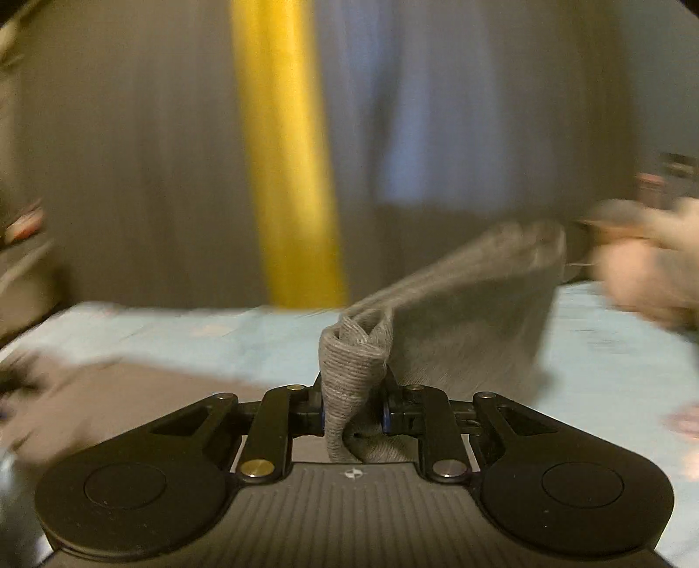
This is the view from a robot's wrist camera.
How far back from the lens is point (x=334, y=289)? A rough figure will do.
128 centimetres
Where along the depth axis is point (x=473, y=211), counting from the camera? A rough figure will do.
120 centimetres
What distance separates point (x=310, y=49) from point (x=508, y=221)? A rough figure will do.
103 centimetres
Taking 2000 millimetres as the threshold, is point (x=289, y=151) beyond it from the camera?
no
